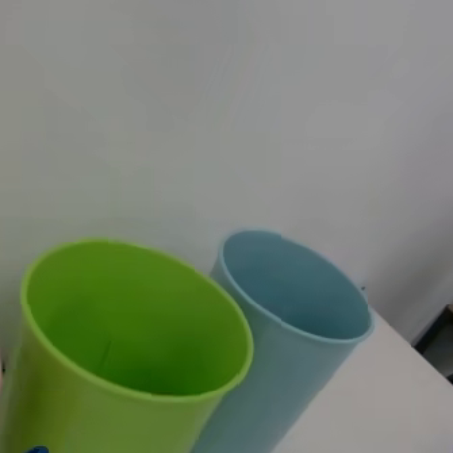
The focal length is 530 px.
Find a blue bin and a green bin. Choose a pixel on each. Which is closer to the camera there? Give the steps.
Blue bin: at (292, 291), depth ≈ 58.8 cm
Green bin: at (118, 368), depth ≈ 48.8 cm
Compare the depths: 48.8 < 58.8
Answer: green bin
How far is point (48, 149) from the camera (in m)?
0.422
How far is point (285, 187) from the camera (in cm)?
66.1
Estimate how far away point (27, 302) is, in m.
0.335
